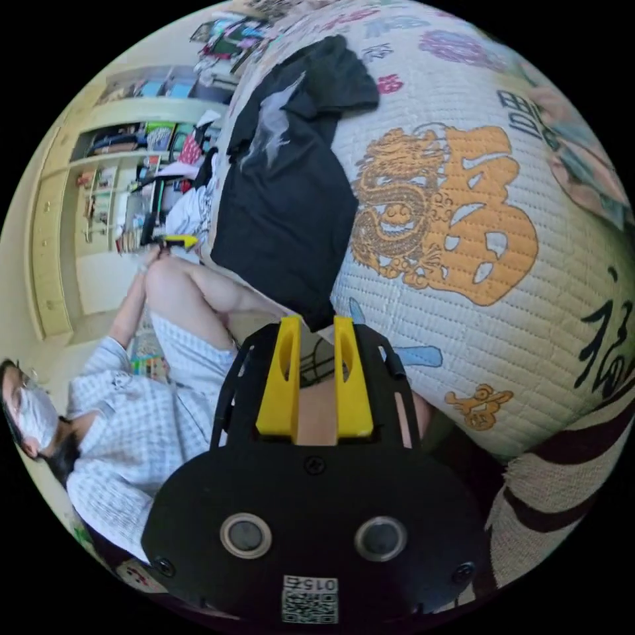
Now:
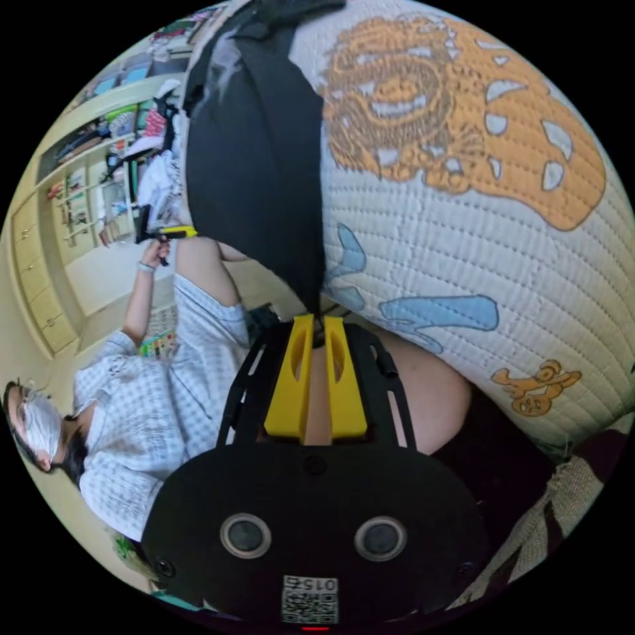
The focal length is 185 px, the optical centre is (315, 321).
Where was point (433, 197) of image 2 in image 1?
[407, 289]
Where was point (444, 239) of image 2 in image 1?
[411, 314]
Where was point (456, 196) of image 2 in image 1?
[419, 290]
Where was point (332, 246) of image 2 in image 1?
[344, 311]
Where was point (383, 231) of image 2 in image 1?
[377, 306]
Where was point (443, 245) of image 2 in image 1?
[410, 317]
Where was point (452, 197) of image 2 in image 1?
[417, 290]
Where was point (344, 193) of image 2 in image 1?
[356, 278]
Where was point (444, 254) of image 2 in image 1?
[410, 322]
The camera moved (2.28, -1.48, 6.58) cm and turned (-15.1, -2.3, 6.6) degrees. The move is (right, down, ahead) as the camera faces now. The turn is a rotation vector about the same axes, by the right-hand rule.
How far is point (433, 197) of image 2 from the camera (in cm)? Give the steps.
Match in image 1: (407, 289)
Lens distortion: too large to triangulate
Estimated depth ≈ 6.7 cm
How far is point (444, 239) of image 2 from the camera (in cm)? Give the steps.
Match in image 1: (411, 314)
Lens distortion: too large to triangulate
Estimated depth ≈ 7.2 cm
